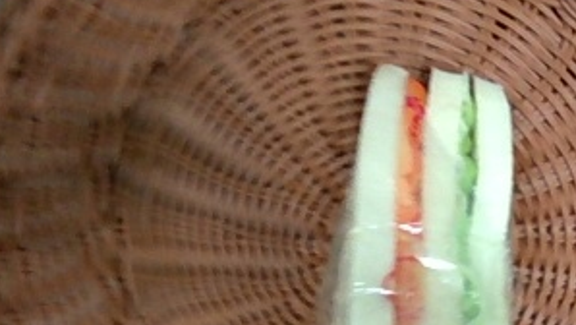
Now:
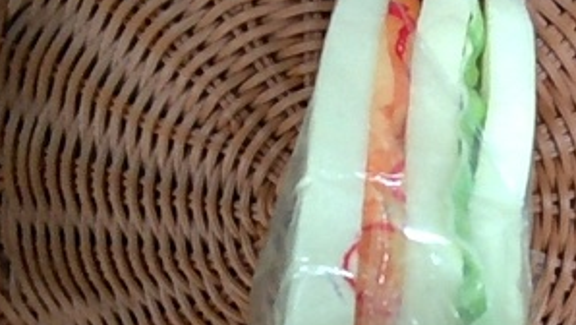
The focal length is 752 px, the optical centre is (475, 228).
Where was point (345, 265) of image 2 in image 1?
[385, 286]
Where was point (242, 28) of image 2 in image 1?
[298, 112]
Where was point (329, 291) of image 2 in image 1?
[376, 304]
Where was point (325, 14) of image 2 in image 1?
[359, 101]
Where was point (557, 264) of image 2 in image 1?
[539, 275]
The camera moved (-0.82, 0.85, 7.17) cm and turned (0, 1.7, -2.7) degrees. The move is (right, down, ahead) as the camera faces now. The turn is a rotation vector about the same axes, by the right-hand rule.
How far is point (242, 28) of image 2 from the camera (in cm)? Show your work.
In image 1: (298, 112)
Lens distortion: small
Corrected for the turn = (298, 112) rotated by (0, -1.7, 2.7) degrees = (280, 102)
Parallax in y = 102 - 28 = 74 px
Pixels from centre = 102 - 228 = -126 px
Depth = (focal length * move down - pixels from centre * move ahead) / parallax = (752 * 0.85 - (-126) * 7.17) / 74 = (639.2 - (-903.42)) / 74 = 1542.62 / 74 = 20.8 cm
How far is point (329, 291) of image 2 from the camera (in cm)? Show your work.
In image 1: (376, 304)
Lens distortion: small
Corrected for the turn = (376, 304) rotated by (0, -1.7, 2.7) degrees = (350, 299)
Parallax in x = 350 - 329 = 21 px
Pixels from centre = 350 - 475 = -125 px
Depth = (focal length * move right - pixels from centre * move ahead) / parallax = (752 * (-0.82) - (-125) * 7.17) / 21 = (-616.64 - (-896.25)) / 21 = 279.61 / 21 = 13.3 cm
